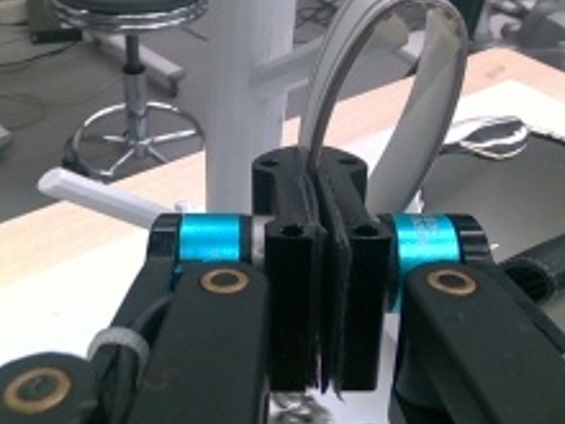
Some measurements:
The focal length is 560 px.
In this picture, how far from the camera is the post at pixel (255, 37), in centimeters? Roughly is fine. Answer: 12
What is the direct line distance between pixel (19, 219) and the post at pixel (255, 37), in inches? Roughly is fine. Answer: 11
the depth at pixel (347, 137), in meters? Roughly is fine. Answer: 0.47
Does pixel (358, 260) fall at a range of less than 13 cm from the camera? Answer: yes
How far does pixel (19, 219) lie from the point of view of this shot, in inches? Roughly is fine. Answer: 14
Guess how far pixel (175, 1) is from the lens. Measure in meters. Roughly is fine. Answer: 0.98
